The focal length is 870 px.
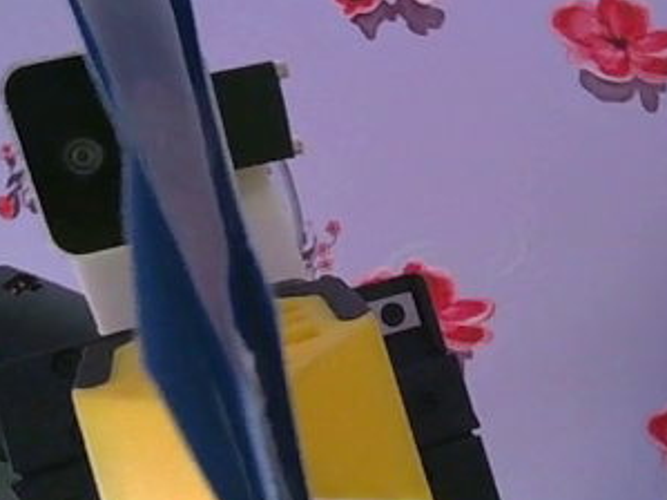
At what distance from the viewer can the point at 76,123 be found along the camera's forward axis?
0.199 m

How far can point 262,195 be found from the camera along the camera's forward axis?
203 mm

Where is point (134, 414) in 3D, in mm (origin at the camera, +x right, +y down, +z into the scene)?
(-29, 24, 128)

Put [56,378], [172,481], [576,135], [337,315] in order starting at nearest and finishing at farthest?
[172,481] < [337,315] < [56,378] < [576,135]

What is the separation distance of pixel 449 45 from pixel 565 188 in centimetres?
15.2

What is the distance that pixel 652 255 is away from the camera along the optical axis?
0.720 metres

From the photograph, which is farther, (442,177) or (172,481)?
(442,177)

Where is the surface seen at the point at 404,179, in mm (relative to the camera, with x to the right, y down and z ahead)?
(61, -57, 733)

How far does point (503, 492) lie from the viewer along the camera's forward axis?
72.6cm

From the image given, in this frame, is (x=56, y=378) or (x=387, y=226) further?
(x=387, y=226)

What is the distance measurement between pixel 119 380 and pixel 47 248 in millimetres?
640

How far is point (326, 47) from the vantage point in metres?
0.737

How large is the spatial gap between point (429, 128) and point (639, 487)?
1.176ft

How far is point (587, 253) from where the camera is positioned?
0.723m

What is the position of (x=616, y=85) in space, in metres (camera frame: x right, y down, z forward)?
(0.238, -0.137, 0.722)

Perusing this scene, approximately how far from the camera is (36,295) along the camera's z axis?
0.276 meters

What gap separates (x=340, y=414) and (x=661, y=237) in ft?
2.145

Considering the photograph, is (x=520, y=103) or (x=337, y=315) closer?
(x=337, y=315)

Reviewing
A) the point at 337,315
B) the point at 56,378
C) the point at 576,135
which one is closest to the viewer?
the point at 337,315

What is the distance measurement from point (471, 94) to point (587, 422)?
0.295 m

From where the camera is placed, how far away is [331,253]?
2.417 ft

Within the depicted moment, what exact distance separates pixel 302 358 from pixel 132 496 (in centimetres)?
3.2

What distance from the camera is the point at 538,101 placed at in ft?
2.382
